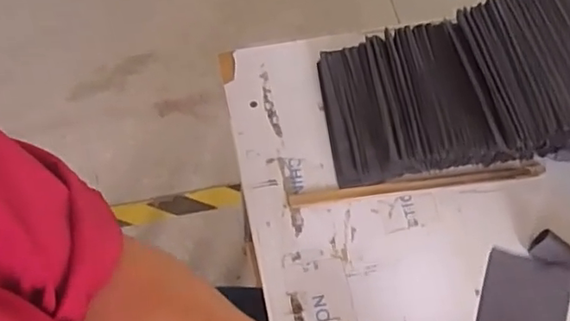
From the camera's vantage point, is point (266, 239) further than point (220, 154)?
No

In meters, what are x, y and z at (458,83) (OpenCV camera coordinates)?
(0.175, -0.078, 0.586)

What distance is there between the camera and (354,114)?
61.1 cm

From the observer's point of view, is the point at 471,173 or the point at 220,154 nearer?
the point at 471,173

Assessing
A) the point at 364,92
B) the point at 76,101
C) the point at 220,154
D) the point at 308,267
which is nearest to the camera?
the point at 308,267

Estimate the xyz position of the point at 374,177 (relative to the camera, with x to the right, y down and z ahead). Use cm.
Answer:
(9.1, 1.7, 59.1)

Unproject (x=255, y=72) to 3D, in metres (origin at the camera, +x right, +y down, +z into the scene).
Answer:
(-0.033, -0.098, 0.643)

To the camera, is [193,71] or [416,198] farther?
[193,71]

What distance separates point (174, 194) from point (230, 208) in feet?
0.469

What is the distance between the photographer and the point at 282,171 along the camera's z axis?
60.3cm

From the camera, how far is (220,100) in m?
1.486

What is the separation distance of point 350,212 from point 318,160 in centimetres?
6.5

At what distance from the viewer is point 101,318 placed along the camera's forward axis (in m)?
0.396

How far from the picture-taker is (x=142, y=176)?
143.5cm

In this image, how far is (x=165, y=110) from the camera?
151.5 centimetres

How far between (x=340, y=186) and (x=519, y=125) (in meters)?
0.181

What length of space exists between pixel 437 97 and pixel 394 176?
0.091m

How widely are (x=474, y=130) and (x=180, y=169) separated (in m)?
0.972

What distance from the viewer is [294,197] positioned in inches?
23.21

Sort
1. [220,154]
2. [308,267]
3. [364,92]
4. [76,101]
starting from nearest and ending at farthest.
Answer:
[308,267] → [364,92] → [220,154] → [76,101]

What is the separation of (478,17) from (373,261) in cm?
26.6

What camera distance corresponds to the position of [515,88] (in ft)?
1.841

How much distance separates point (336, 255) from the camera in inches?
22.37
